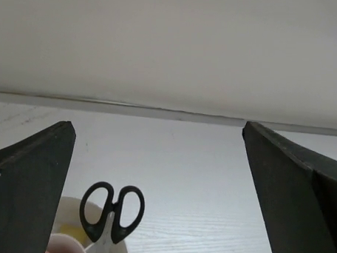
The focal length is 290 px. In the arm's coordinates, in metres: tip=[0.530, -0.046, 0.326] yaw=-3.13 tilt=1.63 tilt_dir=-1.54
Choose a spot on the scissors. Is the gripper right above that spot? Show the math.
Scissors: at (112, 209)
Spot straight below the gripper: (100, 241)
Error right in the picture ≈ 0.005 m
Error up in the picture ≈ 0.026 m
Picture right, in the arm's axes = (cos(yaw), sin(yaw)) = (cos(-3.13), sin(-3.13)) = (-1.000, -0.012)
Picture up, in the arm's axes = (-sin(yaw), cos(yaw)) = (0.012, -1.000)
Move = error right × picture right + error up × picture up = 0.005 × (-1.000, -0.012) + 0.026 × (0.012, -1.000) = (-0.005, -0.026) m
New position = tip + move = (0.530, -0.046) + (-0.005, -0.026) = (0.525, -0.072) m
Length of the move = √((-0.005)² + (-0.026)²) = 0.026 m
Lined up (within 0.02 m)? 0.026 ≥ 0.02, so no
